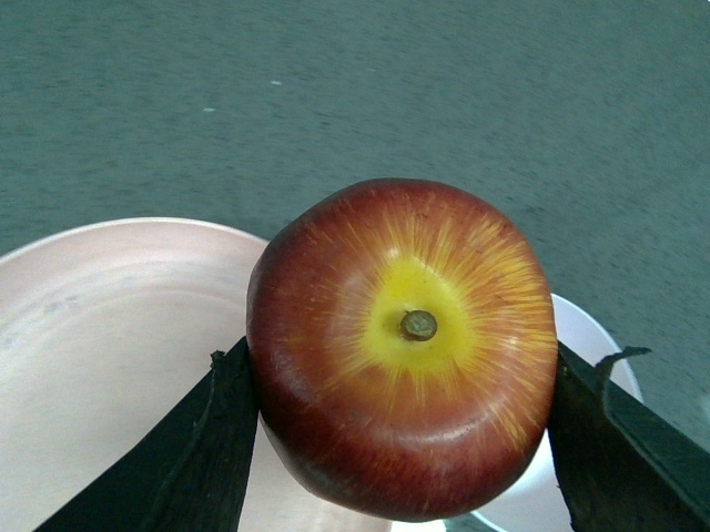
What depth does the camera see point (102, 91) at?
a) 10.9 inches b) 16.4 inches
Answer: a
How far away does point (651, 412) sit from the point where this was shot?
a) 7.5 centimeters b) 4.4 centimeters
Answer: a
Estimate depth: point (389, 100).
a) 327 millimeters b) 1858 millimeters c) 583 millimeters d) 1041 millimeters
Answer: a
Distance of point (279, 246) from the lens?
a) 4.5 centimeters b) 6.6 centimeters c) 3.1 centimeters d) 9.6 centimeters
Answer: d
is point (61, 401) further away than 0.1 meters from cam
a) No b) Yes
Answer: b
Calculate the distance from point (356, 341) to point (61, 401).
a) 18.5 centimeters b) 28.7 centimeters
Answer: a
